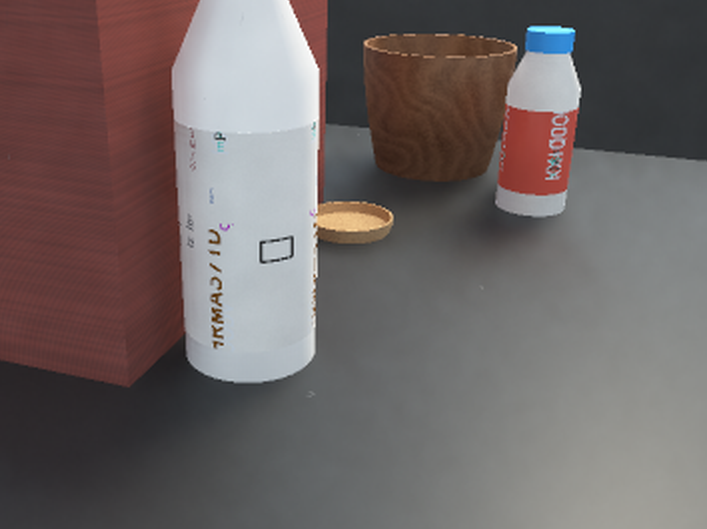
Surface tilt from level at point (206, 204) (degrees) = 90
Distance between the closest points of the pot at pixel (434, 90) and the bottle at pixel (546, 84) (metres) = 0.031
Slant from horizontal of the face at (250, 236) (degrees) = 90
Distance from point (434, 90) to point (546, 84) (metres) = 0.089
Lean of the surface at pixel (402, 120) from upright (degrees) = 9
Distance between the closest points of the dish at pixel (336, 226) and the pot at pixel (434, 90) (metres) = 0.089
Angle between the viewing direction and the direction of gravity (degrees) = 67
